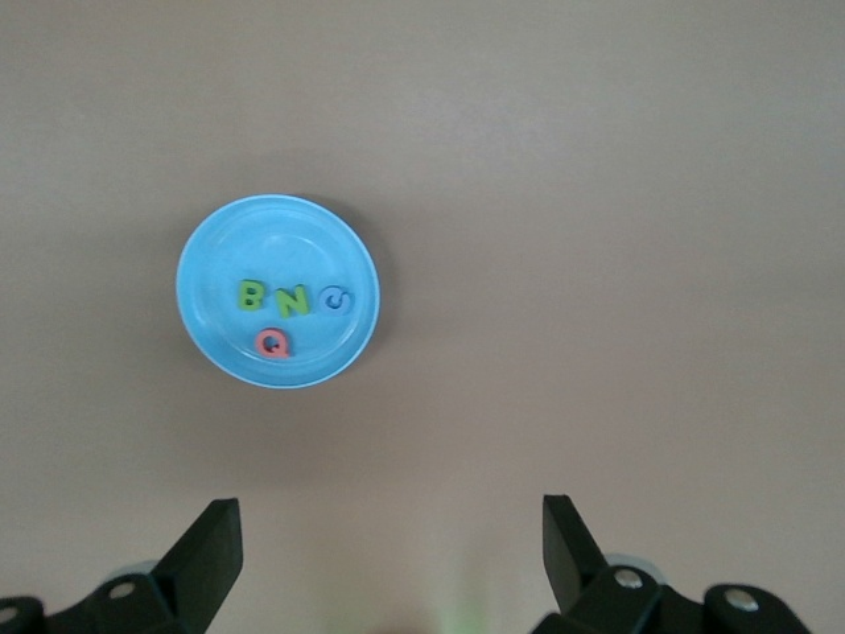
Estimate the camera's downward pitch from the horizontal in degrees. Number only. 74
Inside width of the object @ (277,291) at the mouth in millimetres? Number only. 188
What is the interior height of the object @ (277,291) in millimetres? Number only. 21
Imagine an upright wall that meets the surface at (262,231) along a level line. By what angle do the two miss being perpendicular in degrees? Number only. 5
